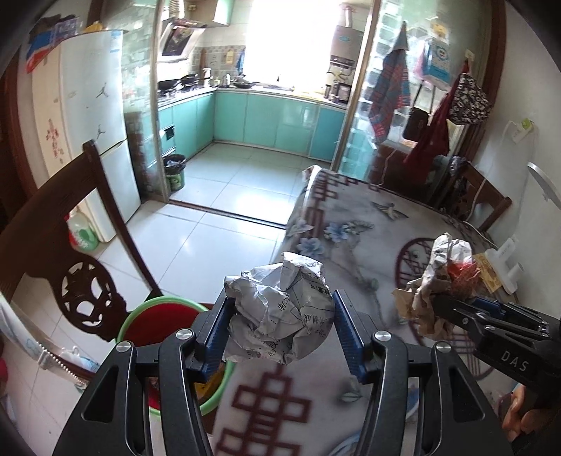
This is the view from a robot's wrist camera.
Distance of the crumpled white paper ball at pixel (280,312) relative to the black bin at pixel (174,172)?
My estimate is 6 ft.
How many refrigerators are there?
There is one refrigerator.
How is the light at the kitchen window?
Very bright and overexposed.
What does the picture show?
A gripper holds a crumpled silvery wrapper near a patterned table, with a tiled floor and a kitchen with teal cabinets behind.
